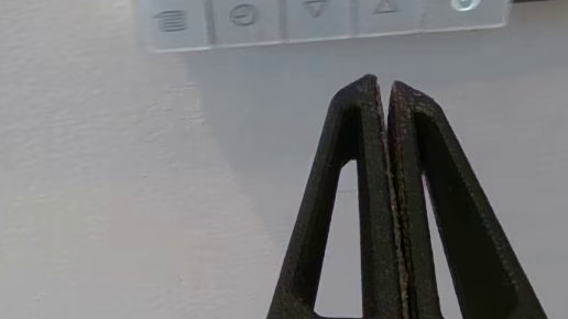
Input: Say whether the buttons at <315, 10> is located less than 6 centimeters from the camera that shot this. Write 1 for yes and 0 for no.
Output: 0
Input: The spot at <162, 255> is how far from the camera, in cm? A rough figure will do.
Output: 22 centimeters
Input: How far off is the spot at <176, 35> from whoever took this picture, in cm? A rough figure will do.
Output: 16 centimeters
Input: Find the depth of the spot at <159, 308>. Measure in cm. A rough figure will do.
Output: 23 centimeters
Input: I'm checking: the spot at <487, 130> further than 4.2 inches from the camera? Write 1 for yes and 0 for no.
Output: 1
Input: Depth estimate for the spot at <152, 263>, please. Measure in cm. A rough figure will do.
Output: 22 centimeters
